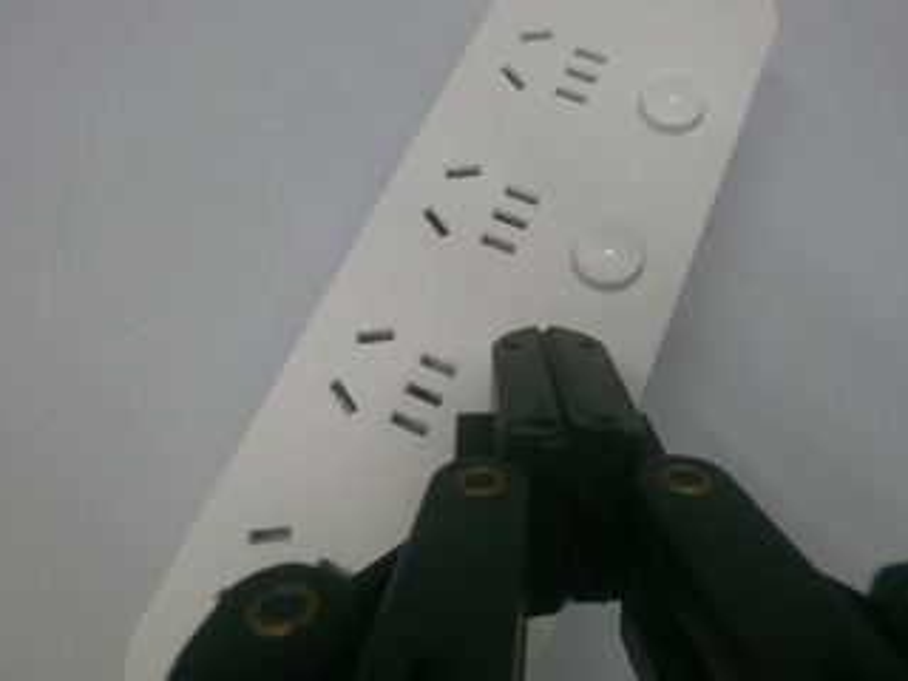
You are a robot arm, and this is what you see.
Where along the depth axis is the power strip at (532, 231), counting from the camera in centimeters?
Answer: Roughly 13 cm
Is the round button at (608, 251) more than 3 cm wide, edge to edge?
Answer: No
